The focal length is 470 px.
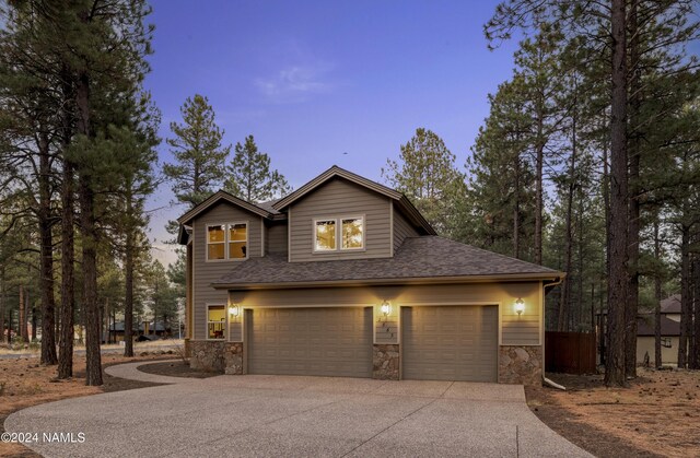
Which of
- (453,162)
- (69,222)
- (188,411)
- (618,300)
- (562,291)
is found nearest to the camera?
(188,411)

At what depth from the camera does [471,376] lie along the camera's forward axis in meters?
12.4

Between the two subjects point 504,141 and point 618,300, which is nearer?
point 618,300

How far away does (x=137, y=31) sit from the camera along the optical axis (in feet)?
43.8

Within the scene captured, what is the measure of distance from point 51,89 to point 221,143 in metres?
15.1

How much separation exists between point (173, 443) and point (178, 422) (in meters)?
1.36

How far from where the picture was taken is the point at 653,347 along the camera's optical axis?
3397 cm

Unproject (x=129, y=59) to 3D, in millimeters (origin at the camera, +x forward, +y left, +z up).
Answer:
(13711, 6492, 4994)

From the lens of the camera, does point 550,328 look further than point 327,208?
Yes

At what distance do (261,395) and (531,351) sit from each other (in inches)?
266

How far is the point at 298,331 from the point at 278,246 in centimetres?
381

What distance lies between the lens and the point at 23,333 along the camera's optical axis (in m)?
40.6

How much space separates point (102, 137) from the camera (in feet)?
40.4

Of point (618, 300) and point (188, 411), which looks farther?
point (618, 300)

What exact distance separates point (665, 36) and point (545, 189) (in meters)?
14.2

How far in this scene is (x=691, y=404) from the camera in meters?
9.31

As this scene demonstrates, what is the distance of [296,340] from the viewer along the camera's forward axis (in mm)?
14055

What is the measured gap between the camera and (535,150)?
22.2 meters

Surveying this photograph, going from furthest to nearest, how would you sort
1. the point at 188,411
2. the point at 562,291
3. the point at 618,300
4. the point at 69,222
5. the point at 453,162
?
the point at 453,162 > the point at 562,291 > the point at 69,222 > the point at 618,300 > the point at 188,411

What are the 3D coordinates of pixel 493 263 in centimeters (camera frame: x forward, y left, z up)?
(1268, -392, -95)

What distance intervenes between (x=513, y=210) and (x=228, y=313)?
55.1ft

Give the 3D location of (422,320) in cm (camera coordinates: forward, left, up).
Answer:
(1291, -202, -255)

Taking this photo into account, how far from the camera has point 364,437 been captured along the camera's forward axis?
21.6ft
